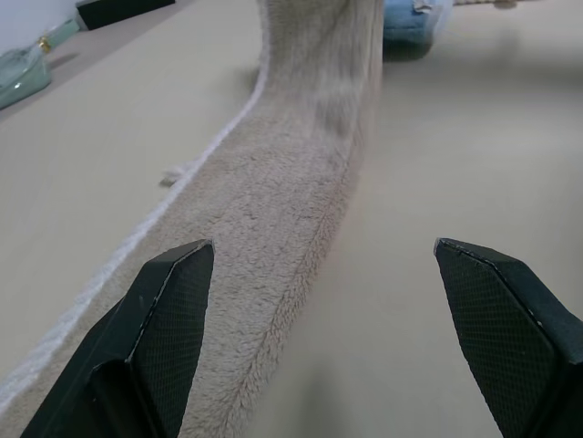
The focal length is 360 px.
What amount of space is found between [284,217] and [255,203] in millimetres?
20

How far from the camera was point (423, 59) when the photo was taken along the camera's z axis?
31.0 cm

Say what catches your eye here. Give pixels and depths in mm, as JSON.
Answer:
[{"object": "towel", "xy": [281, 209], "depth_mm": 195}]

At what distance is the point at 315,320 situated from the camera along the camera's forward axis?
0.153 meters

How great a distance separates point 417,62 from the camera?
0.307 meters

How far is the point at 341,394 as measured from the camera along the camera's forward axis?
0.439ft

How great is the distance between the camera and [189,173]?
23.2 cm

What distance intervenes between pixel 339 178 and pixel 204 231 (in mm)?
81

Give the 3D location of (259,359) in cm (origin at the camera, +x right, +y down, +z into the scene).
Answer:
(-1.3, 5.5, 14.4)

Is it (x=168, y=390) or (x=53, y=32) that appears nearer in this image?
(x=168, y=390)

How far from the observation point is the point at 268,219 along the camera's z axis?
19.2 cm

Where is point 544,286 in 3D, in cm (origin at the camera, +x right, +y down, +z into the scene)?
(4.9, 1.3, 6.8)

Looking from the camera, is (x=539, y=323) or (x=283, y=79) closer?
(x=539, y=323)

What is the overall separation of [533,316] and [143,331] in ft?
0.222

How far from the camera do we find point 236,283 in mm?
166

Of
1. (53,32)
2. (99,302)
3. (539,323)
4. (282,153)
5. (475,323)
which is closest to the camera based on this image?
(539,323)

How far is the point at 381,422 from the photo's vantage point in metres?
0.124

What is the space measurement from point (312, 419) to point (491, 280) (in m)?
0.088
